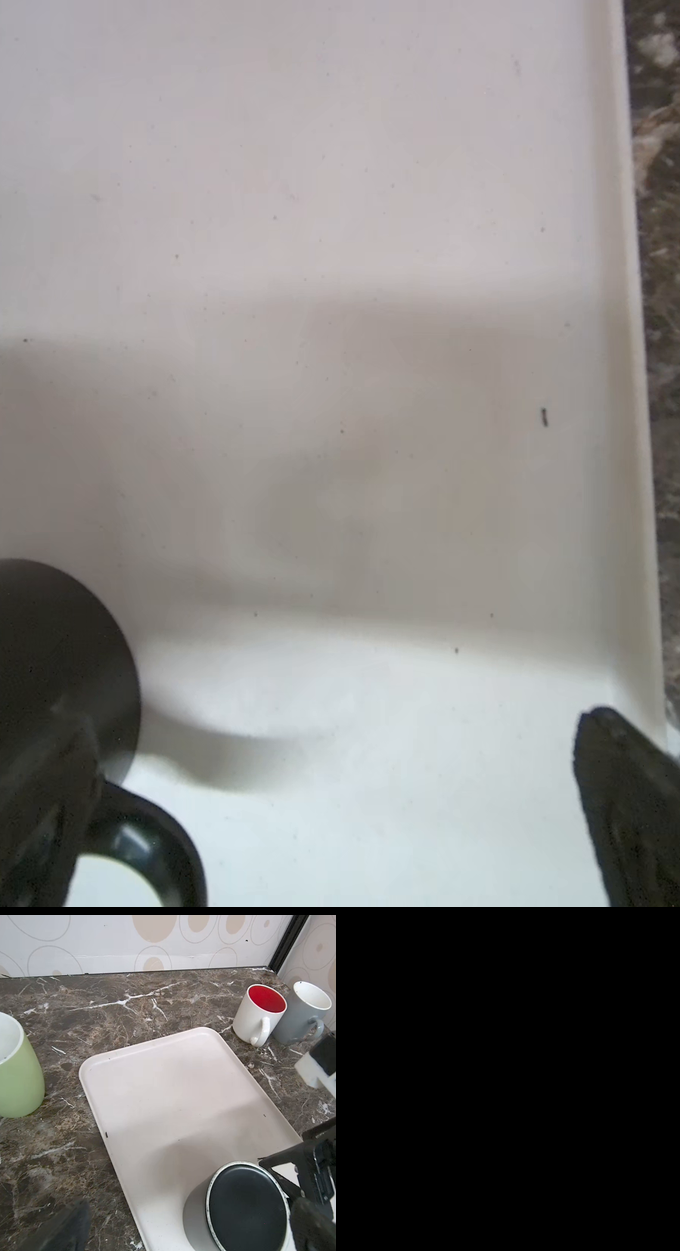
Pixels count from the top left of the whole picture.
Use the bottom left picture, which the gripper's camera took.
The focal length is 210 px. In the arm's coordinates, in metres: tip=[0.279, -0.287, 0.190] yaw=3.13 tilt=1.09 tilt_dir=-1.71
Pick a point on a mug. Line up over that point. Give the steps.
Mug: at (247, 1216)
Going straight down, the gripper lands at: (152, 1235)
Gap right in the picture ≈ 0.072 m
Gap up in the picture ≈ 0.009 m
Picture right, in the arm's axes = (cos(yaw), sin(yaw)) = (cos(3.13), sin(3.13)) = (-1.000, 0.012)
Picture up, in the arm's axes = (-sin(yaw), cos(yaw)) = (-0.012, -1.000)
Move = gap right × picture right + gap up × picture up = 0.072 × (-1.000, 0.012) + 0.009 × (-0.012, -1.000) = (-0.072, -0.008) m
Target = tip + move = (0.279, -0.287) + (-0.072, -0.008) = (0.207, -0.295) m
Distance to move = √((-0.072)² + (-0.008)²) = 0.072 m
Already lined up (within 0.02 m)? 0.072 ≥ 0.02, so no
